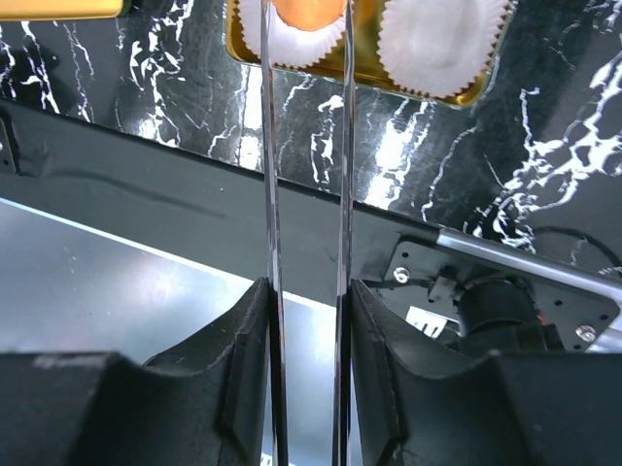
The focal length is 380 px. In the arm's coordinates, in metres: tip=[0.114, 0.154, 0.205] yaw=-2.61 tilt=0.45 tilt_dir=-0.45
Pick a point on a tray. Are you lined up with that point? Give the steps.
Tray: at (370, 73)
Where the gripper would land: (374, 149)
Offset right in the picture ~ -0.003 m
Offset up in the picture ~ 0.062 m
Picture right, in the arm's axes = (cos(yaw), sin(yaw)) = (cos(-2.61), sin(-2.61)) = (-0.862, -0.507)
Picture up, in the arm's axes = (-sin(yaw), cos(yaw)) = (0.507, -0.862)
Move = offset right * picture right + offset up * picture up = -0.003 * (-0.862, -0.507) + 0.062 * (0.507, -0.862) = (0.034, -0.052) m
Target = tip + move = (0.114, 0.154) + (0.034, -0.052) = (0.148, 0.102) m
Distance to move = sqrt(0.034**2 + (-0.052)**2) = 0.062 m
Lined up (within 0.02 m)? 0.062 >= 0.02, so no
